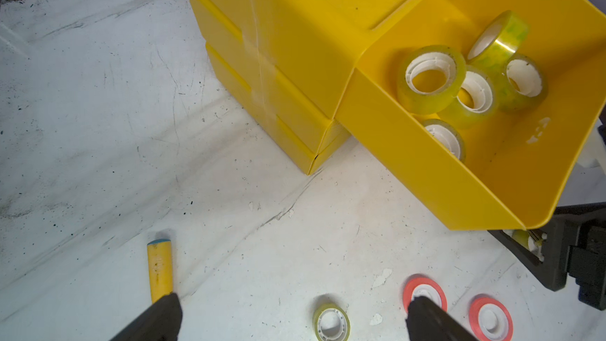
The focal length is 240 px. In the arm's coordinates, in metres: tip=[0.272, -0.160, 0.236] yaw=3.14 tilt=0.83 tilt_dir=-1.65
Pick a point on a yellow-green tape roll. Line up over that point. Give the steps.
Yellow-green tape roll: at (500, 39)
Going straight down, the gripper lands at: (283, 283)
Gap right in the picture ≈ 0.167 m
Gap up in the picture ≈ 0.174 m
Picture right, in the arm's axes = (cos(yaw), sin(yaw)) = (cos(3.14), sin(3.14)) = (-1.000, 0.002)
Picture up, in the arm's axes = (-sin(yaw), cos(yaw)) = (-0.002, -1.000)
Move = gap right × picture right + gap up × picture up = 0.167 × (-1.000, 0.002) + 0.174 × (-0.002, -1.000) = (-0.167, -0.174) m
Target = tip + move = (0.272, -0.160) + (-0.167, -0.174) = (0.105, -0.334) m
Length of the move = √((-0.167)² + (-0.174)²) = 0.241 m
Lined up before the move (within 0.02 m)? 0.241 ≥ 0.02, so no
